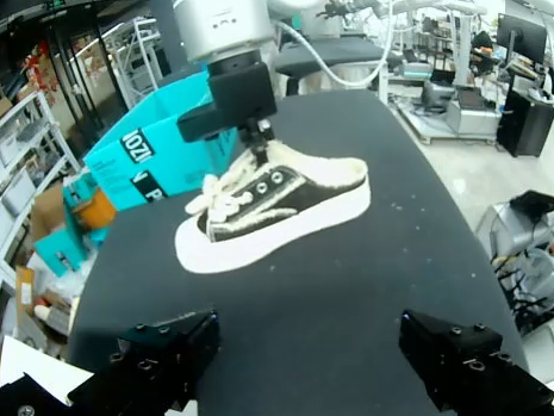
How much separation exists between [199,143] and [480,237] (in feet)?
3.794

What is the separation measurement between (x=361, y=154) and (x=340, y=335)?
0.336 metres

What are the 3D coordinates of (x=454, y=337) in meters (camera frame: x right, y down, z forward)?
(0.059, 0.043, 0.061)

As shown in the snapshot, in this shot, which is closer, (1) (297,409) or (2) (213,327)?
(2) (213,327)

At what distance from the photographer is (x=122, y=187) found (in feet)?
1.522

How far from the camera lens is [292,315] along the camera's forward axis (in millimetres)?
265

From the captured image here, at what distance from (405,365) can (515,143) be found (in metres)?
2.248

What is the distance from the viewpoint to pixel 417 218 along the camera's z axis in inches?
12.49

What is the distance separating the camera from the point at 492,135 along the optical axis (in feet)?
4.878

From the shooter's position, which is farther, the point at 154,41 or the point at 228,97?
the point at 154,41

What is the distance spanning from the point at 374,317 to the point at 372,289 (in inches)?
1.41

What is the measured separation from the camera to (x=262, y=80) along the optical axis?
0.781 feet

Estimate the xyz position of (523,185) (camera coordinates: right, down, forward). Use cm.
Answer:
(175.2, -21.7, 115.6)

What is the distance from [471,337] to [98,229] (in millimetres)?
1917

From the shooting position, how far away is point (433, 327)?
0.073 meters

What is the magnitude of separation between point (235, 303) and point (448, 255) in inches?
10.97

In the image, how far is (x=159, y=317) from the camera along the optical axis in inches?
11.73

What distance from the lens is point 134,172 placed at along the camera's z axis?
442 millimetres

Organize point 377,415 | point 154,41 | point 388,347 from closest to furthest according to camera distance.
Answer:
point 377,415 < point 388,347 < point 154,41

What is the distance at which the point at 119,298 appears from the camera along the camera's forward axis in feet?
1.099

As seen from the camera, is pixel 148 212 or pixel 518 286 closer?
pixel 148 212

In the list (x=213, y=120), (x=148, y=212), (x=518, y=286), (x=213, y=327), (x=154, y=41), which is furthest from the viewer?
(x=154, y=41)

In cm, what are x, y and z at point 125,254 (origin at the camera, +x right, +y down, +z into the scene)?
(-28.5, 7.9, 40.3)
